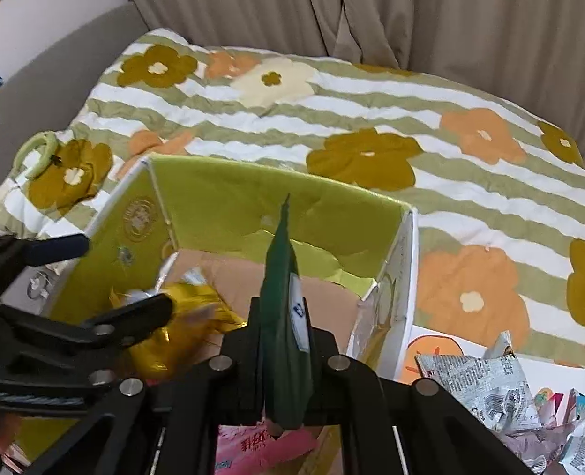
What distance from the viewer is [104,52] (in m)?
0.780

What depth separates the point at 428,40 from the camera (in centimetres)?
77.3

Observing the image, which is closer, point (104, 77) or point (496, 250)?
point (496, 250)

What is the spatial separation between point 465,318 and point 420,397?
44.8cm

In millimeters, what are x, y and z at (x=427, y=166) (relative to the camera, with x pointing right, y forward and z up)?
(309, 590, 159)

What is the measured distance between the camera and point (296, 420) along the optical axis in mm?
68

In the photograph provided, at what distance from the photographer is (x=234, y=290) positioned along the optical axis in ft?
0.898

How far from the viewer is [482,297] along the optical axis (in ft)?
1.407

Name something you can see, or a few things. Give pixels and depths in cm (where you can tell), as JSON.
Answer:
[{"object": "green ring", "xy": [40, 153]}, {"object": "dark green snack packet", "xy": [284, 336], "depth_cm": 8.4}, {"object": "striped flower-pattern quilt", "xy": [415, 139], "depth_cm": 63.5}]

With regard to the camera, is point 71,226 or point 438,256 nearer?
point 438,256

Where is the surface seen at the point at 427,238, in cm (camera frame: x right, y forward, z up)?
(24.7, 48.7, -0.2)

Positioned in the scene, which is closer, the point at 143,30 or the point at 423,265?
the point at 423,265

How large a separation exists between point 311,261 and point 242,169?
0.351 ft

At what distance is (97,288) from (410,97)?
2.845 feet

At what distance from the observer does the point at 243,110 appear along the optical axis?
75.4cm

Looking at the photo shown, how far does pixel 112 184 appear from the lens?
606 millimetres

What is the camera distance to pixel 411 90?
2.438 ft

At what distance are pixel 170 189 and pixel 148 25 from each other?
4.099 feet
